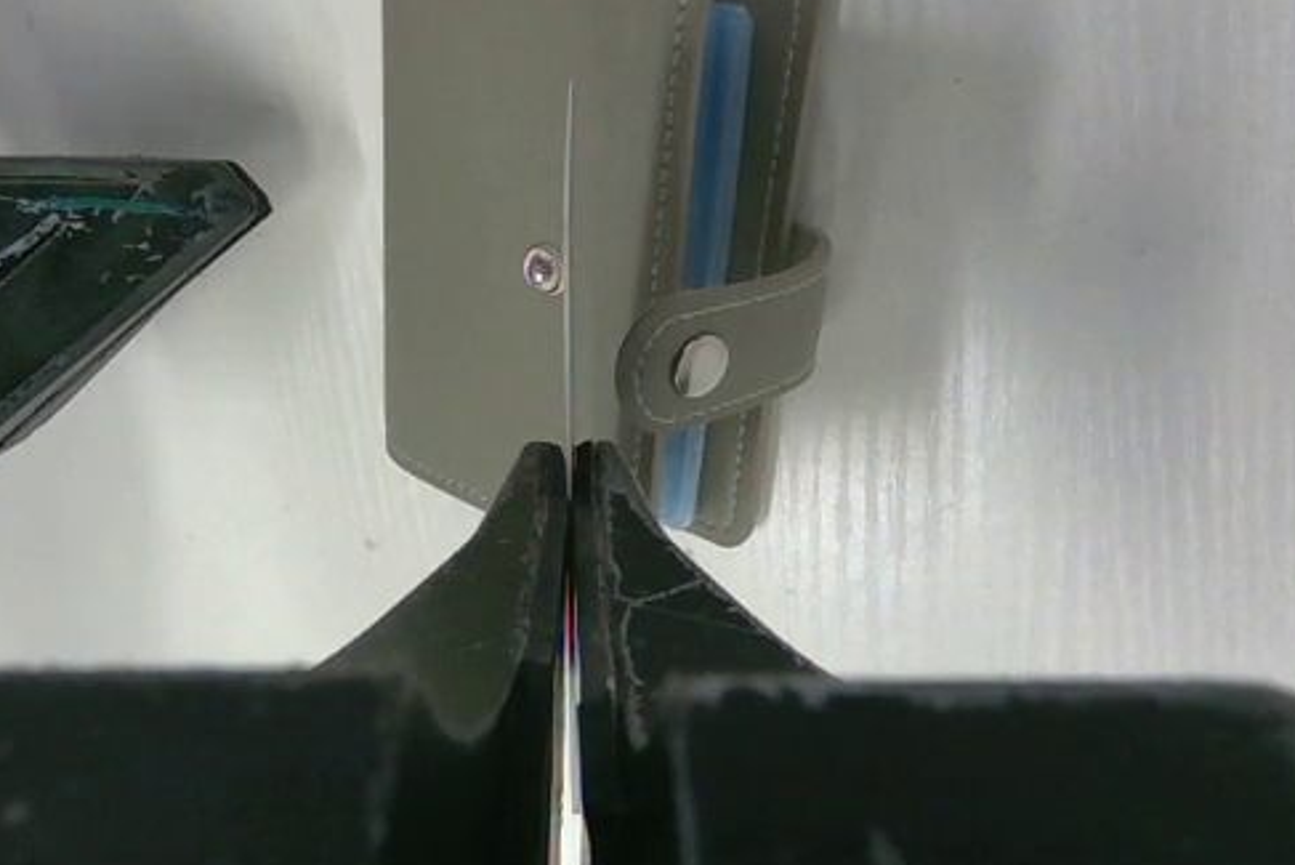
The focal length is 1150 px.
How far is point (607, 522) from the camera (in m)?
0.110
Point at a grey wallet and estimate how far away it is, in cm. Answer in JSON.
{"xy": [543, 35], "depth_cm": 18.5}
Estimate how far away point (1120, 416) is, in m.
0.178
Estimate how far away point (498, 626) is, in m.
0.086
